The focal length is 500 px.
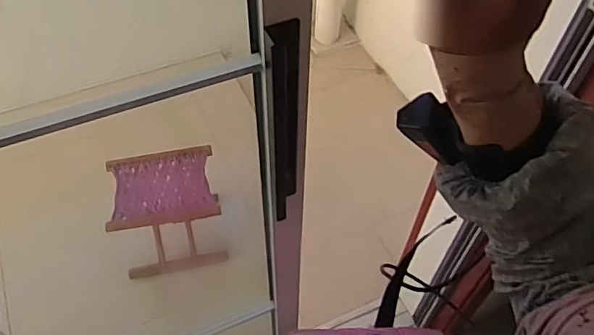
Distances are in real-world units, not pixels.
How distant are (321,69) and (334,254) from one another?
85.2 cm

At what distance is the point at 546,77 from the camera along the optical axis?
2.402 feet

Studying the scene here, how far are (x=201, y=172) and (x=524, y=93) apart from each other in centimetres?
123.2

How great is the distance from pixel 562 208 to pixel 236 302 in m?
1.39

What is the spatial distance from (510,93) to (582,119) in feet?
0.19

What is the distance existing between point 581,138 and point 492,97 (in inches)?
2.74

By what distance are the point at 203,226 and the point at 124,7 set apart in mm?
699

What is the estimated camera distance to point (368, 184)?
1.71m

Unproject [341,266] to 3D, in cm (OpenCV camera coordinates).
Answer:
(15.2, 33.8, 172.5)

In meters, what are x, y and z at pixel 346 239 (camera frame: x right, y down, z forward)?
(0.170, 0.246, 1.726)

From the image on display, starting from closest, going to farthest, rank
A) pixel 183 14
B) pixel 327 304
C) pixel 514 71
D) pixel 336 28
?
pixel 514 71
pixel 183 14
pixel 327 304
pixel 336 28

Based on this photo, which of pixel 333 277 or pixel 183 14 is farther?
pixel 333 277

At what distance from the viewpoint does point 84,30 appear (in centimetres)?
146.6

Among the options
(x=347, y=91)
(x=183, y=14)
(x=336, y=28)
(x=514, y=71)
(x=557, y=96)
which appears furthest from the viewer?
(x=336, y=28)

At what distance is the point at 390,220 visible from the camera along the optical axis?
5.413 ft

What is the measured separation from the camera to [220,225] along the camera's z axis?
5.302 feet

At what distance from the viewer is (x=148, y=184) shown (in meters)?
1.45

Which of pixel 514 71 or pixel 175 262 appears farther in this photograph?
pixel 175 262

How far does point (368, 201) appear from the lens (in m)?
1.70

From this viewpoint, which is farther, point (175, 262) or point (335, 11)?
point (335, 11)

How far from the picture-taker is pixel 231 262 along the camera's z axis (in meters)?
1.61

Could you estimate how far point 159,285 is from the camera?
1591 mm

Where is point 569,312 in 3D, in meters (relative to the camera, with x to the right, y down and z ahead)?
(0.181, 0.096, 0.335)
